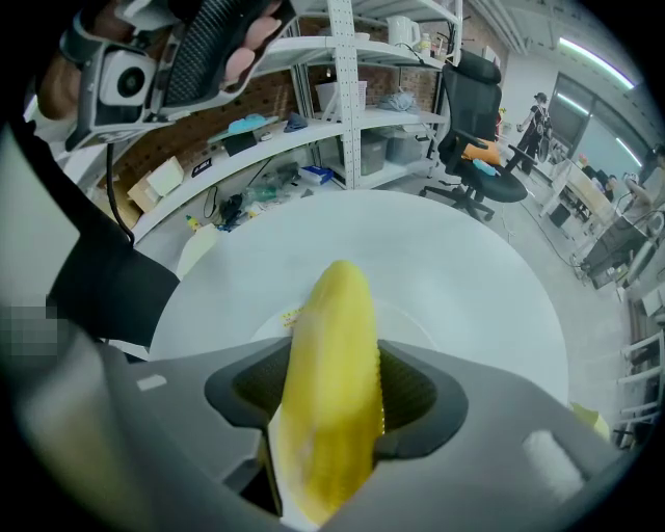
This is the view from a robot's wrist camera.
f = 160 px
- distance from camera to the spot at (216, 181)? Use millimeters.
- 510 mm.
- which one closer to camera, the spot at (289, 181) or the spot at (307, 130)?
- The spot at (307, 130).
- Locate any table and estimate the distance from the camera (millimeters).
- (457, 260), 137 mm
